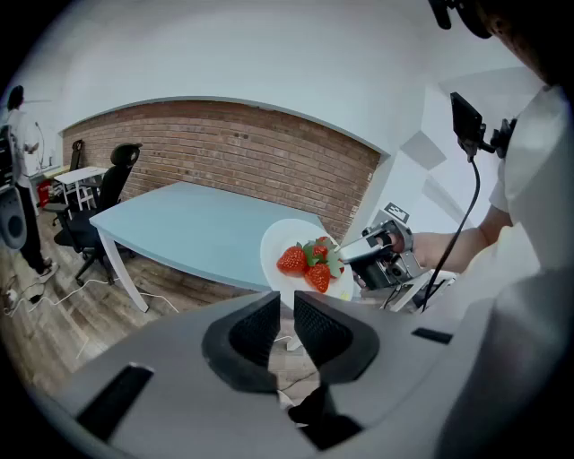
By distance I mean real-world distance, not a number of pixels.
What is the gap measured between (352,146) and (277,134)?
0.57 m

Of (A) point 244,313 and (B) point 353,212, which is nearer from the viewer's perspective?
(A) point 244,313

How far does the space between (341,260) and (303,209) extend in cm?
93.1

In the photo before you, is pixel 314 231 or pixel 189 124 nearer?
pixel 314 231

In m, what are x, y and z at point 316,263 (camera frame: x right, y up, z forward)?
(0.039, -0.048, 0.177)

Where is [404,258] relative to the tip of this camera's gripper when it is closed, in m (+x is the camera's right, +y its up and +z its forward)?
(0.191, 0.001, 0.074)

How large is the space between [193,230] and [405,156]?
1385mm

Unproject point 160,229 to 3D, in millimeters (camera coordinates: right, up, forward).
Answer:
(-483, -5, 408)

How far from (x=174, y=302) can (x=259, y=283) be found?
0.96 meters

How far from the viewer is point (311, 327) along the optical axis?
3.33 inches

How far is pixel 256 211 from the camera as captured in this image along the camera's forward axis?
0.82 metres

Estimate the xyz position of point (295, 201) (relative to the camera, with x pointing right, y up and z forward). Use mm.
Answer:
(66, 213, 1072)

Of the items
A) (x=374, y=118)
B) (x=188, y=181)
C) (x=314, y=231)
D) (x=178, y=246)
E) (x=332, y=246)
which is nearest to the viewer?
(x=332, y=246)

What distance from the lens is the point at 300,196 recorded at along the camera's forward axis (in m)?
1.06

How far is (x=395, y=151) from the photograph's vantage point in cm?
75.1

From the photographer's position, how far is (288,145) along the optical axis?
89.0cm

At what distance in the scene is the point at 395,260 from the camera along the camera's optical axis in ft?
0.63

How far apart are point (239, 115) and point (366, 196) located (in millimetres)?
1181

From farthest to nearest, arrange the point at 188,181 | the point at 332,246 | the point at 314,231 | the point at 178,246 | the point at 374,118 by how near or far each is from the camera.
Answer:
the point at 188,181, the point at 374,118, the point at 178,246, the point at 314,231, the point at 332,246

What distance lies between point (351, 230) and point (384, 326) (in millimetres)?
1230

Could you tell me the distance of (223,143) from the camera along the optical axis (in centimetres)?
85.5

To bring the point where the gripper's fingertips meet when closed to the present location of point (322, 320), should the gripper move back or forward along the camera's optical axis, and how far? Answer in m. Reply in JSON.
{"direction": "back", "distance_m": 0.036}

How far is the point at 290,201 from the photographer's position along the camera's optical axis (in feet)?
3.51

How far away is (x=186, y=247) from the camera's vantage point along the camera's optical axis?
387 millimetres

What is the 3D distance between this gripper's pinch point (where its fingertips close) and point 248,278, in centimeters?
30.1

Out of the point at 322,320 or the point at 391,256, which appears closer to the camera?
the point at 322,320

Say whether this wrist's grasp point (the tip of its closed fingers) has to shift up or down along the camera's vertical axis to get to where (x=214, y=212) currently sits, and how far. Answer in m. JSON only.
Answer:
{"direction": "up", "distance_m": 0.129}
